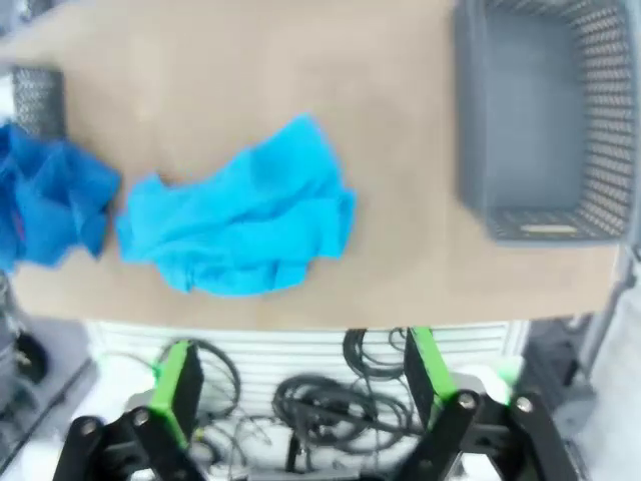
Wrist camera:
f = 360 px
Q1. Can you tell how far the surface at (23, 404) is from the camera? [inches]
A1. Depth: 78.8 inches.

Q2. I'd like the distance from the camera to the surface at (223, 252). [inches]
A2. 18.5 inches.

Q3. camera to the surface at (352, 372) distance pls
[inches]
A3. The depth is 30.0 inches.

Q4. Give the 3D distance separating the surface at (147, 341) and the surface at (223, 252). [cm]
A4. About 45.6 centimeters, straight-line.

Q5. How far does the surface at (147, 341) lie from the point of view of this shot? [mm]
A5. 767 millimeters, roughly.

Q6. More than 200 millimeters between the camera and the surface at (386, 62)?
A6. yes

